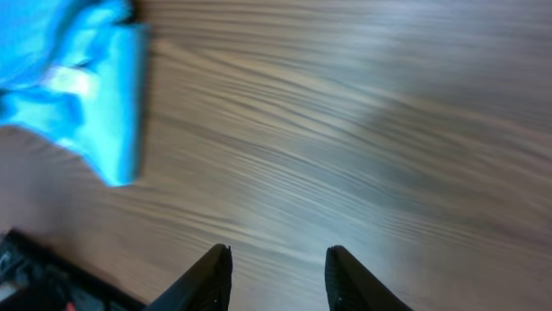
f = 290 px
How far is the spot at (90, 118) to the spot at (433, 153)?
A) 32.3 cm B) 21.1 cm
A
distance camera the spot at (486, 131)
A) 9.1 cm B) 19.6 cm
B
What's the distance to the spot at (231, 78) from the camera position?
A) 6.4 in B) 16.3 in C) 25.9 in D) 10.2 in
D
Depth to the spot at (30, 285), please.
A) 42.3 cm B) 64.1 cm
A
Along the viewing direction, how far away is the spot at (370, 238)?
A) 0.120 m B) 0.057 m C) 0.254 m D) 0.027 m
C
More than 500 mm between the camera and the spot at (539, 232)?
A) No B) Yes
A
